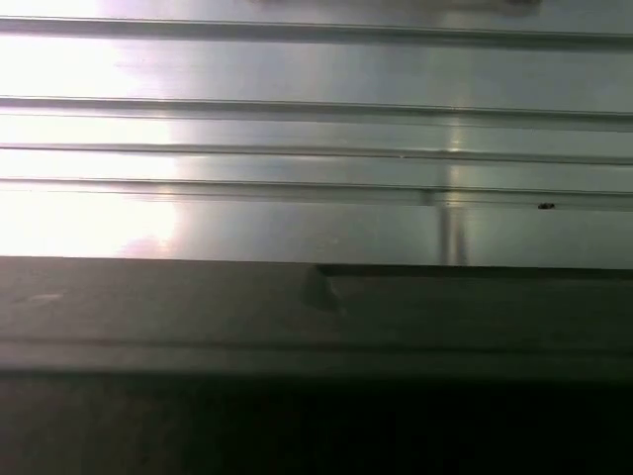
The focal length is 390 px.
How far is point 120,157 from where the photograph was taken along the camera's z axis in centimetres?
19.7

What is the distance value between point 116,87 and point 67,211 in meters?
0.07

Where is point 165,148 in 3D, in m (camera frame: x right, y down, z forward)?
(-0.075, -0.047, 0.197)

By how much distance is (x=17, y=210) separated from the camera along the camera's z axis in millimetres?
203

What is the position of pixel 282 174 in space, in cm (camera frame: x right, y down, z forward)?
(-1.6, -3.4, 19.9)

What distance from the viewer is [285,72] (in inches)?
7.59

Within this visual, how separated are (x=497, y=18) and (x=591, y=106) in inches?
2.52

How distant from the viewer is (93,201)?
205mm

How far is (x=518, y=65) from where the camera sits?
19.3cm

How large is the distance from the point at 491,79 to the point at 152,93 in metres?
0.17

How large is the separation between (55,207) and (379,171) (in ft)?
0.56

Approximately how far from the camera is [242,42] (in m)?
0.19

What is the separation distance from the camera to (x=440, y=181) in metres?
0.20

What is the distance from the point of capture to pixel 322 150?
19.8 cm

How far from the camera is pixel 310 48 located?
7.59 inches

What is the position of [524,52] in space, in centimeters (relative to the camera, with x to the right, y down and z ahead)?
(10.5, -9.4, 19.3)

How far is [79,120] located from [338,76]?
13.1 cm
